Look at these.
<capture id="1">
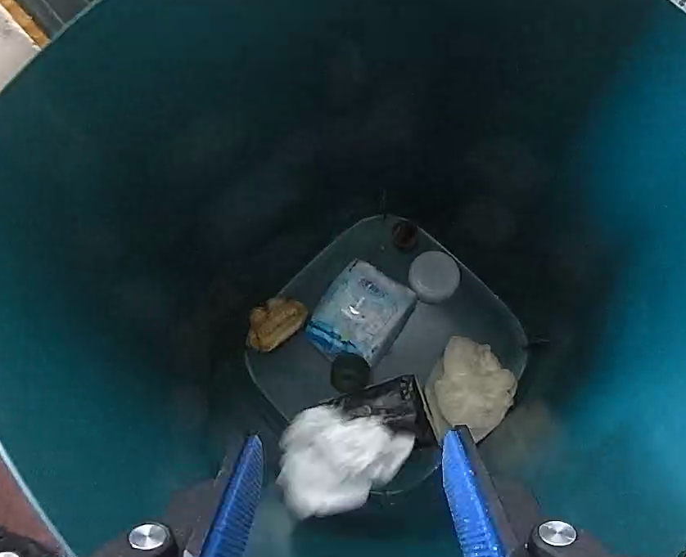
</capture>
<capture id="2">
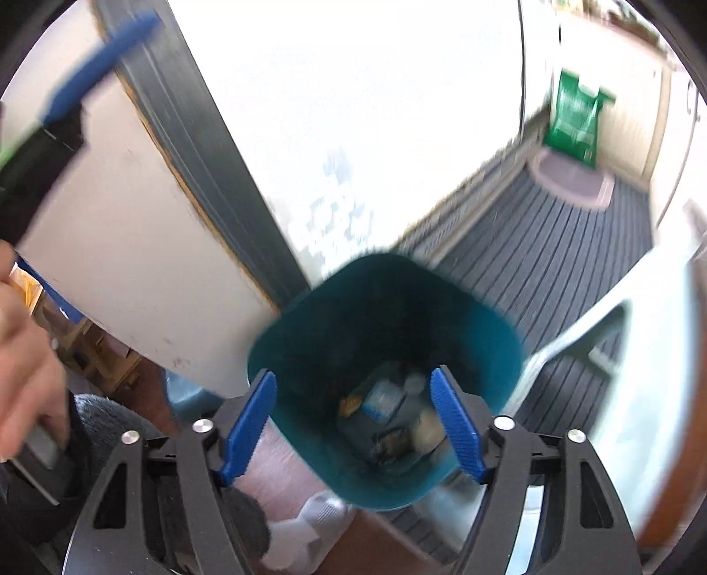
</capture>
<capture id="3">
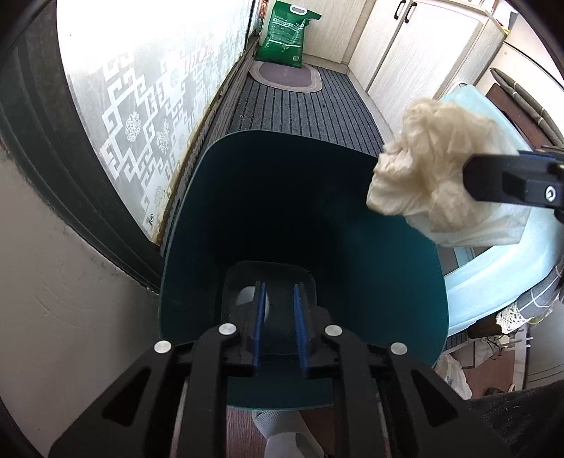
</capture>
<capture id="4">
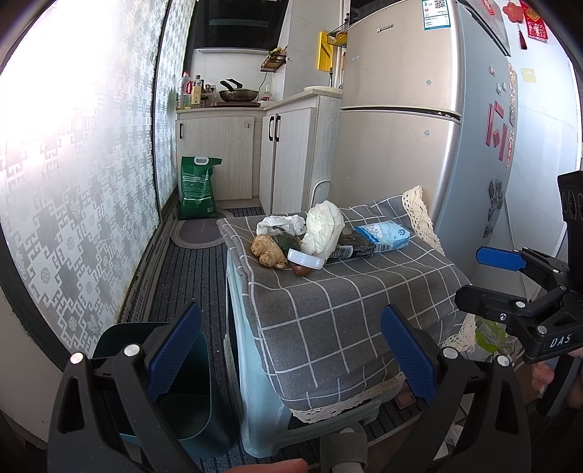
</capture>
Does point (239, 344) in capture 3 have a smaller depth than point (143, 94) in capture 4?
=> Yep
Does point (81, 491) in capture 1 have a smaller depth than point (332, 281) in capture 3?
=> Yep
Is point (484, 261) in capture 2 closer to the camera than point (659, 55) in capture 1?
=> Nope
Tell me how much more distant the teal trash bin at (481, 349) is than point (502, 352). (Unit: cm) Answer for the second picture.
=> 4.4
